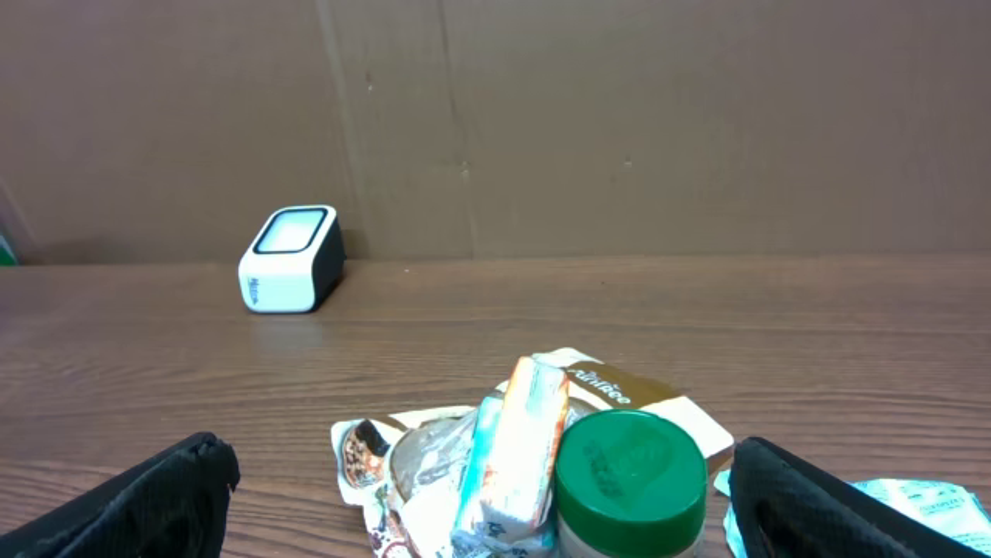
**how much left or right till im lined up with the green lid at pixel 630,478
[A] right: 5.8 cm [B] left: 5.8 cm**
[A]

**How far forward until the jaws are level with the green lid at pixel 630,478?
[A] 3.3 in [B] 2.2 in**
[A]

